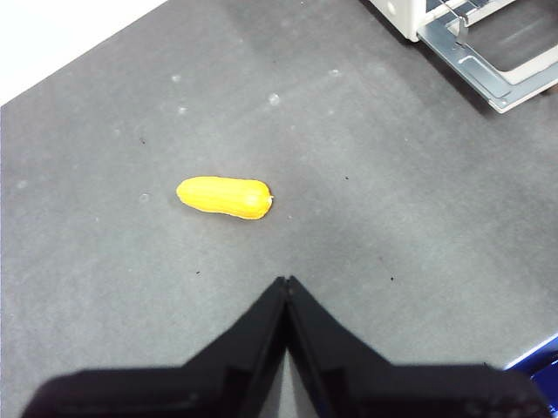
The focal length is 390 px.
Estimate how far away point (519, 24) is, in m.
0.502
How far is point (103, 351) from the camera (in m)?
0.478
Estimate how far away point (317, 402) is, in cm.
7.7
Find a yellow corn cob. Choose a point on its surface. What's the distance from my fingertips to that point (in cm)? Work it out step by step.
Where the fingertips would meet: at (288, 304), depth ≈ 12.3 cm
Yellow corn cob: at (224, 197), depth ≈ 47.8 cm
Ahead = object depth - fingertip depth = 47.8 - 12.3 = 35.5 cm
Right of the fingertips ≈ -7.5 cm
Down from the fingertips ≈ -4.5 cm
Distance = sqrt(ahead^2 + right^2 + down^2) = sqrt(35.5^2 + (-7.5)^2 + (-4.5)^2) = 36.6 cm
